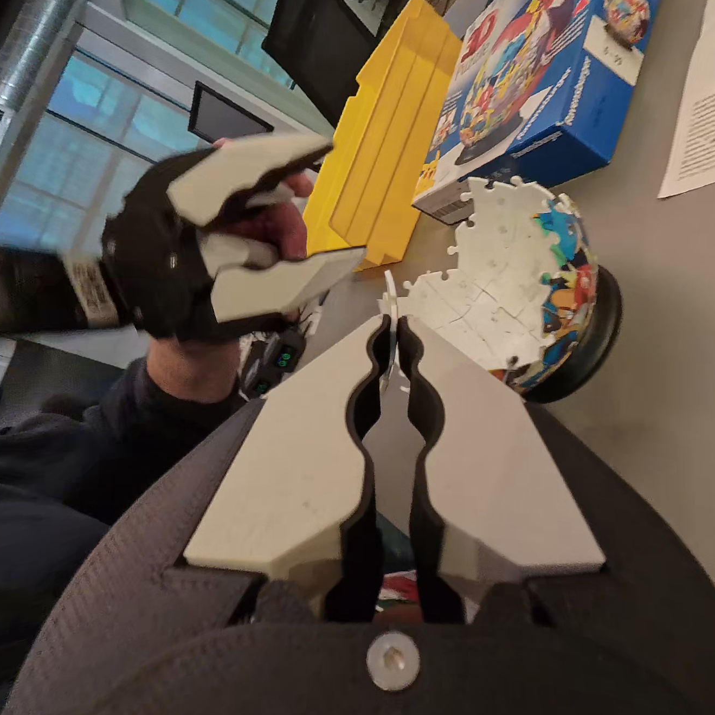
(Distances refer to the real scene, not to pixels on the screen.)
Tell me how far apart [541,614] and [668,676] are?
0.58 inches

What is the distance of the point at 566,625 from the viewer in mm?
54

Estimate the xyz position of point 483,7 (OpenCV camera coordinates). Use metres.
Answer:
(0.176, -0.476, 0.584)

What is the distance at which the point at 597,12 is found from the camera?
251 millimetres

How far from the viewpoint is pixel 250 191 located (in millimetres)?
229

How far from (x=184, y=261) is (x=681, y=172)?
0.270m

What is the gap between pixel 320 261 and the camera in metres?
0.219

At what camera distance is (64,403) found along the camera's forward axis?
3334mm

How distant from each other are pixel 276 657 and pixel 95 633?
0.025m

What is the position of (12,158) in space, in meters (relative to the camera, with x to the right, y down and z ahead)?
(-3.205, -1.887, 4.446)

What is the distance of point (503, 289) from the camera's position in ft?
0.710

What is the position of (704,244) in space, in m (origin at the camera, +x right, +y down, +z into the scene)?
(0.164, -0.053, 0.191)

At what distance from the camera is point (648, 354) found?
7.79 inches

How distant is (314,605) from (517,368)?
0.147m

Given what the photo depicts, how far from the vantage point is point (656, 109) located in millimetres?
244

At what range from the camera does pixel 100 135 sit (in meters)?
4.842
